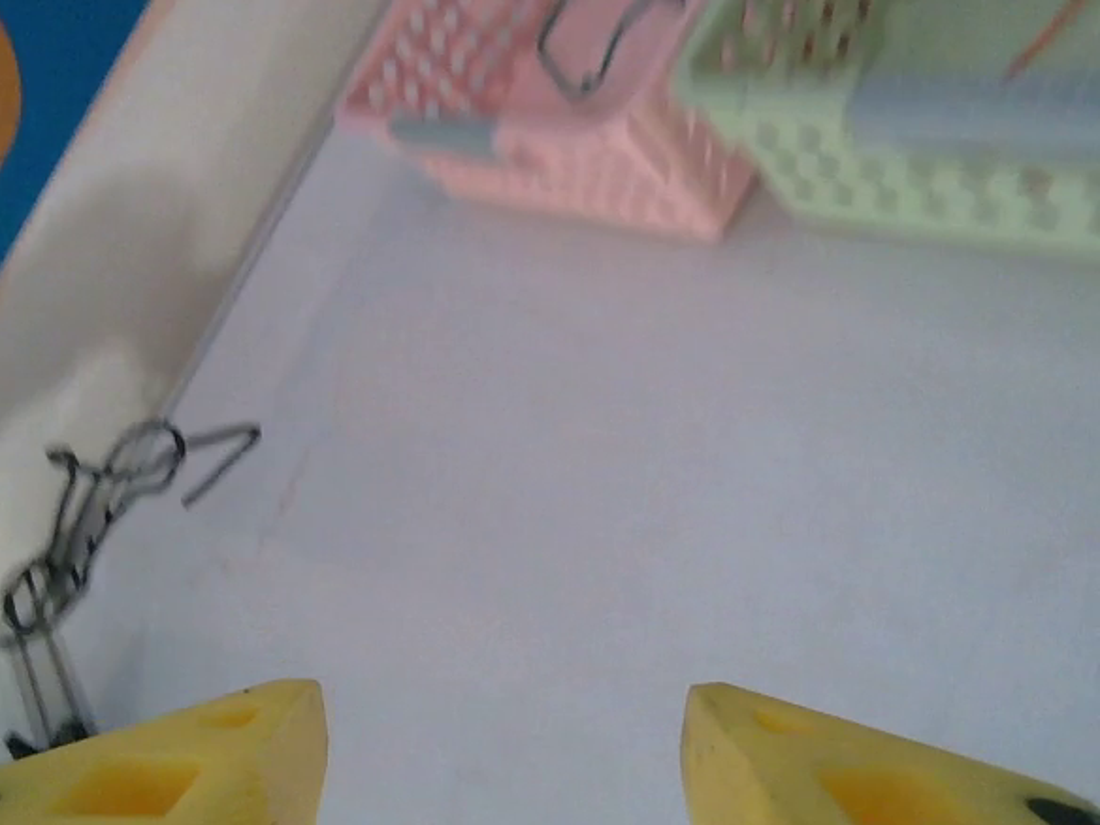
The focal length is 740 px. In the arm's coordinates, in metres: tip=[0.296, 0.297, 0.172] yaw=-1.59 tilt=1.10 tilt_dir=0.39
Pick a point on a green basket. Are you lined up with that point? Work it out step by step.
Green basket: at (1044, 206)
Where the gripper would land if lowered straight down: (846, 787)
Gap right in the picture ≈ 0.086 m
Gap up in the picture ≈ 0.132 m
Picture right, in the arm's axes = (cos(yaw), sin(yaw)) = (cos(-1.59), sin(-1.59)) = (-0.019, -1.000)
Picture up, in the arm's axes = (-sin(yaw), cos(yaw)) = (1.000, -0.019)
Move = gap right × picture right + gap up × picture up = 0.086 × (-0.019, -1.000) + 0.132 × (1.000, -0.019) = (0.130, -0.089) m
New position = tip + move = (0.296, 0.297) + (0.130, -0.089) = (0.426, 0.208) m
Length of the move = √(0.130² + (-0.089)²) = 0.158 m
Lined up (within 0.02 m)? 0.158 ≥ 0.02, so no
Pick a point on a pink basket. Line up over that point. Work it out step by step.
Pink basket: at (462, 85)
Where the gripper would land if lowered straight down: (846, 787)
Gap right in the picture ≈ -0.120 m
Gap up in the picture ≈ 0.358 m
Picture right, in the arm's axes = (cos(yaw), sin(yaw)) = (cos(-1.59), sin(-1.59)) = (-0.019, -1.000)
Picture up, in the arm's axes = (-sin(yaw), cos(yaw)) = (1.000, -0.019)
Move = gap right × picture right + gap up × picture up = -0.120 × (-0.019, -1.000) + 0.358 × (1.000, -0.019) = (0.360, 0.113) m
New position = tip + move = (0.296, 0.297) + (0.360, 0.113) = (0.656, 0.410) m
Length of the move = √(0.360² + 0.113²) = 0.377 m
Lined up already (within 0.02 m)? 0.377 ≥ 0.02, so no
